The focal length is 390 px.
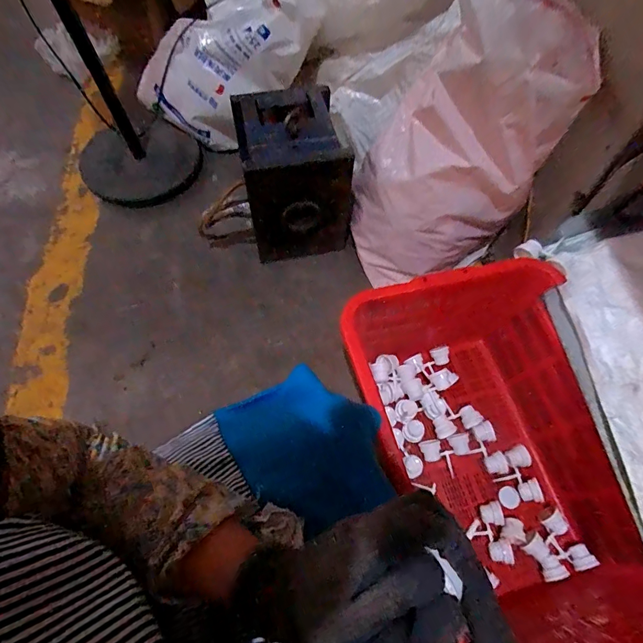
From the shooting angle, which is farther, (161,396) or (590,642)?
(161,396)

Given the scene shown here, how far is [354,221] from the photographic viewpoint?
1011mm

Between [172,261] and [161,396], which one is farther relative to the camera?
[172,261]

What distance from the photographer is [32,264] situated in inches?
40.87

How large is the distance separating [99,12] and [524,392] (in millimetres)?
1591

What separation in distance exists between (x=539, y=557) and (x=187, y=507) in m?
0.781

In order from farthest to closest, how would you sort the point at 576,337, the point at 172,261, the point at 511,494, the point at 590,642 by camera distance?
the point at 172,261 → the point at 511,494 → the point at 576,337 → the point at 590,642

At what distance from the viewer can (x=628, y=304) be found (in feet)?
2.345

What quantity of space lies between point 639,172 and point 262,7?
2.836 feet

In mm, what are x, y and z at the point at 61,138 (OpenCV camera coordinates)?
(-782, -551, 1175)

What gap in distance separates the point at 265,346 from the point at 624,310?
2.510 ft

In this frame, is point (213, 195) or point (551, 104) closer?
point (551, 104)

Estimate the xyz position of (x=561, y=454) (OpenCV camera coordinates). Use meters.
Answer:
(0.508, 0.282, 0.826)

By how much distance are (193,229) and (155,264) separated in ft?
0.461

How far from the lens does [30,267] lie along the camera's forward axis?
1.032 meters

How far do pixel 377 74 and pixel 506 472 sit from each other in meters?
1.006

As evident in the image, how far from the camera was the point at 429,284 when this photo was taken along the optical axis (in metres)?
0.750

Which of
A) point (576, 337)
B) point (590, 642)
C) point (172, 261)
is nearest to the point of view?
point (590, 642)

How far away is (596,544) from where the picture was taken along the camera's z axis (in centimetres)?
76.1

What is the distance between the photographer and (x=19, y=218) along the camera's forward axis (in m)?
1.100

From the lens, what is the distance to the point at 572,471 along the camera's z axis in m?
0.810

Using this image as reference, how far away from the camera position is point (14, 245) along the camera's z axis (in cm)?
105.7

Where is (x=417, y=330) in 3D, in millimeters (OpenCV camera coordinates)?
(217, 20, 884)
